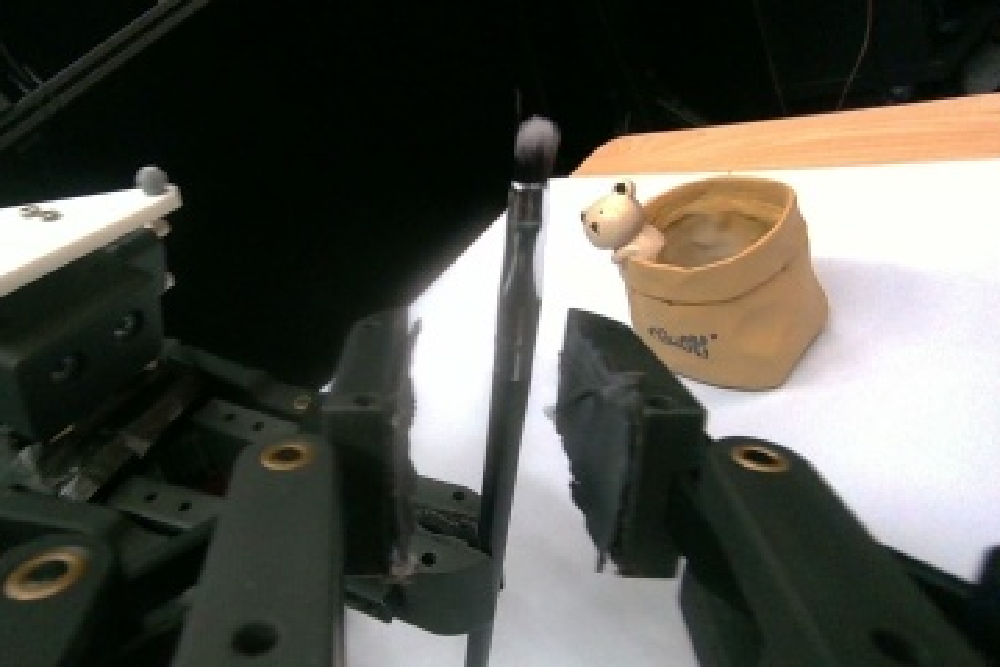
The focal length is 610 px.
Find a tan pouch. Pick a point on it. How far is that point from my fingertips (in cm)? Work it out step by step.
Where the fingertips would meet: at (474, 368), depth ≈ 11.2 cm
Tan pouch: at (729, 304), depth ≈ 24.8 cm
Forward = object depth - fingertip depth = 24.8 - 11.2 = 13.6 cm
Right of the fingertips ≈ 11.6 cm
Down from the fingertips ≈ -1.8 cm
Distance = √(forward² + right² + down²) = √(13.6² + 11.6² + (-1.8)²) = 18.0 cm
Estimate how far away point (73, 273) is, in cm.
14.8
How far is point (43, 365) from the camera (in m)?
0.137
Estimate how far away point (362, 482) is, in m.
0.078
